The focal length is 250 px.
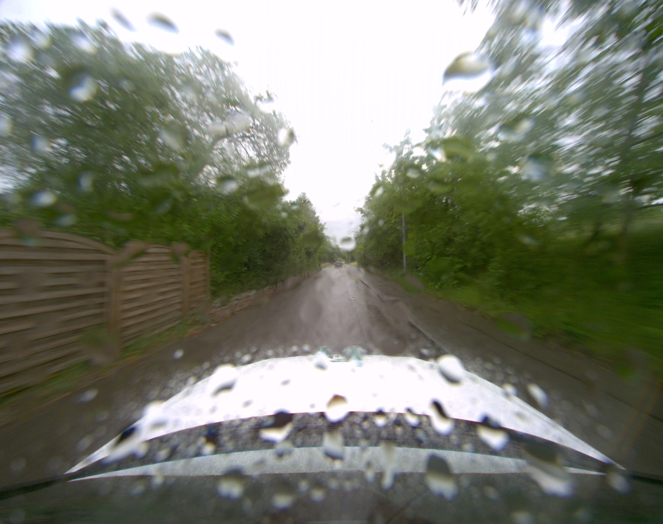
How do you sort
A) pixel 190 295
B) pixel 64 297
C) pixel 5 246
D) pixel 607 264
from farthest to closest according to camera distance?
pixel 190 295 → pixel 607 264 → pixel 64 297 → pixel 5 246

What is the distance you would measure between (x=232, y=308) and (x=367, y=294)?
6176 mm

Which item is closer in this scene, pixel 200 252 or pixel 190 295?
pixel 190 295

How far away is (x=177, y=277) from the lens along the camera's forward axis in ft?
18.5

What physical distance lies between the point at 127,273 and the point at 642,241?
27.6ft

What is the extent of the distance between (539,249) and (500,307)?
184cm

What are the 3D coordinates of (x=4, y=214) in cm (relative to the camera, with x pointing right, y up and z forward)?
(-926, 128, 693)

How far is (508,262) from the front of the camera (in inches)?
214

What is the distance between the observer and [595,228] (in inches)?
176

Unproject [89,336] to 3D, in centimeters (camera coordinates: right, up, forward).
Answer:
(-363, -110, 365)

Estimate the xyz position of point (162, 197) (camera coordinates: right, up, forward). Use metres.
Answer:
(-4.69, 1.67, 6.69)

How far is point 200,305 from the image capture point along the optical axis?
659 centimetres

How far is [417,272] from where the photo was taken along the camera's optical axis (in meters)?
12.3

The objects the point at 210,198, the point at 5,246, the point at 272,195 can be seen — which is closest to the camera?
the point at 5,246

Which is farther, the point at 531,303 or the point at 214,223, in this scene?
the point at 214,223

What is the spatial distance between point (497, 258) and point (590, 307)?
1930 mm

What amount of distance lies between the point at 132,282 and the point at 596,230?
8.83 metres

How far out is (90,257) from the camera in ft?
11.8

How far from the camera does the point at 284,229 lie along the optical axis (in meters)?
10.9

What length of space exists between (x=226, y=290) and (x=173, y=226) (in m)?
2.35

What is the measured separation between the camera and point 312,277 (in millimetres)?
26580

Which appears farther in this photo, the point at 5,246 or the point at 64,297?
the point at 64,297

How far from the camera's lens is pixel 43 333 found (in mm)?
3049
